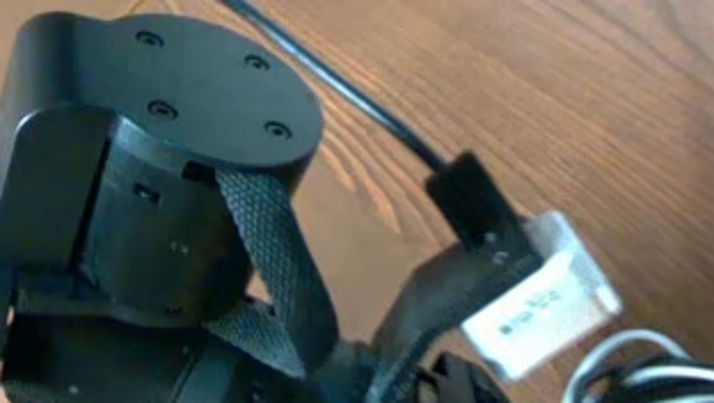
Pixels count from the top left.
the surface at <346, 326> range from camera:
493 millimeters
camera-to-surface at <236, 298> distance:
200 millimeters
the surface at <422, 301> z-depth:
220 millimeters
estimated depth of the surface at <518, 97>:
521 millimeters
